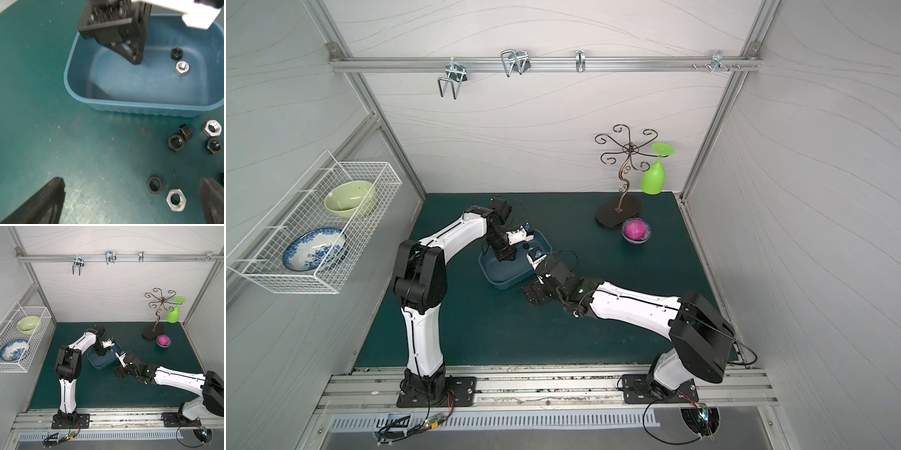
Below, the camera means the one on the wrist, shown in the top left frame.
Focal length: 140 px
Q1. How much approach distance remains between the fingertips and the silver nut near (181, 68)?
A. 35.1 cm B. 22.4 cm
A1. B. 22.4 cm

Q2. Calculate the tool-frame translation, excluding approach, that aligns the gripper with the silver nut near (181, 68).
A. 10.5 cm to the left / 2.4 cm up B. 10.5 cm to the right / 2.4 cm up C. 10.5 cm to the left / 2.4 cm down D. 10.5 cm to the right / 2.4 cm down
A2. B. 10.5 cm to the right / 2.4 cm up

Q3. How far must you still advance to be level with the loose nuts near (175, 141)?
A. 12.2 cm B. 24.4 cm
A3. A. 12.2 cm

